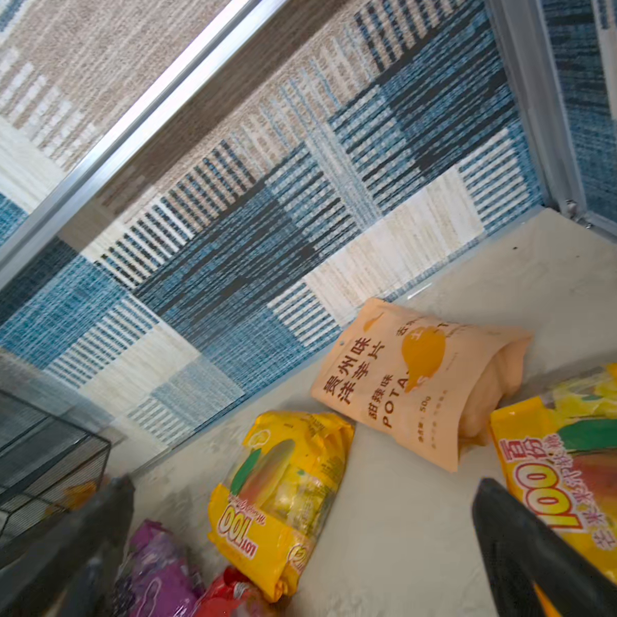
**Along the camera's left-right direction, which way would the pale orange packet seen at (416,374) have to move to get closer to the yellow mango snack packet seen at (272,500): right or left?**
Left.

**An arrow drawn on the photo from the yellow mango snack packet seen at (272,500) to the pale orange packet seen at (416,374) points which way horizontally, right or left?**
Right.

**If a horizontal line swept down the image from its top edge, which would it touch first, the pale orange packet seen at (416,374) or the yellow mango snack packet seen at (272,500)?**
The pale orange packet.

